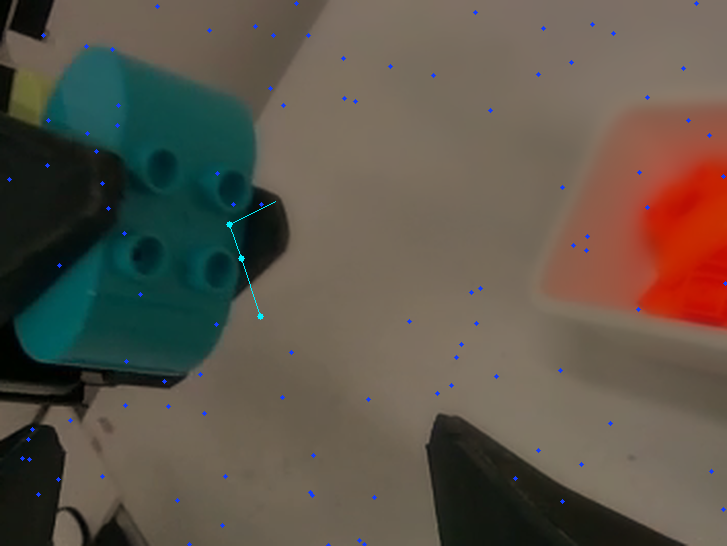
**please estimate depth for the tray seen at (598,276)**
34.6 cm.

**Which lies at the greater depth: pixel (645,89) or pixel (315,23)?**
Pixel (315,23).

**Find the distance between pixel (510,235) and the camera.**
44.1 cm.

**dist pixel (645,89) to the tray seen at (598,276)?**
12.8 cm.

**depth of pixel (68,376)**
20.6 cm.

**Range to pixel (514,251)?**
43.3 cm.

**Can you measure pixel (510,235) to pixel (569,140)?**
5.8 cm.

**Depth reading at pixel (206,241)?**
15.7 cm.

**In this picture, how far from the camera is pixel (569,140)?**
44.4 cm.

